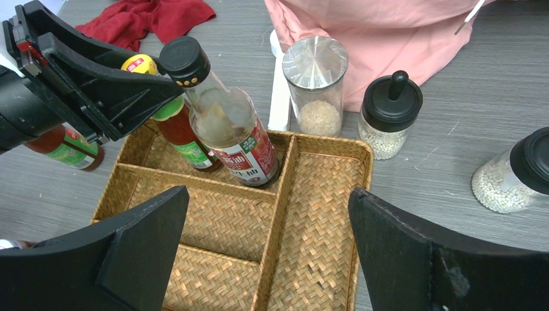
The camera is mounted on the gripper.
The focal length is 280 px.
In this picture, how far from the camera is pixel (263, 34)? Looks like 52.4 cm.
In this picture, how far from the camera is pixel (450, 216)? Looks like 34.9 cm.
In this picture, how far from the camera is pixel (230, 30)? Looks like 54.3 cm.
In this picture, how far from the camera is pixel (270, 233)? Looks like 32.4 cm.
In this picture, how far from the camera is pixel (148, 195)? Looks like 44.2 cm.
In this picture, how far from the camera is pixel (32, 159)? Looks like 52.0 cm.
